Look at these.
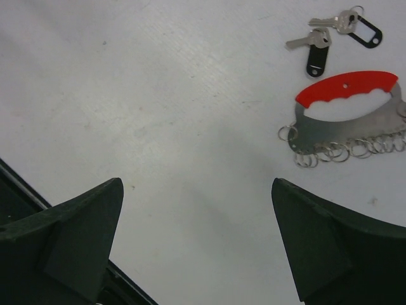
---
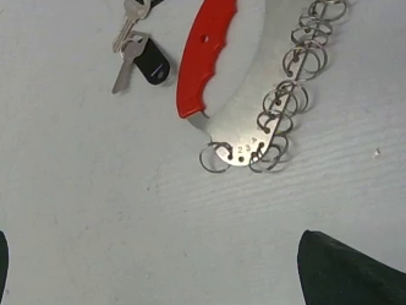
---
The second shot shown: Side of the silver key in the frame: left.
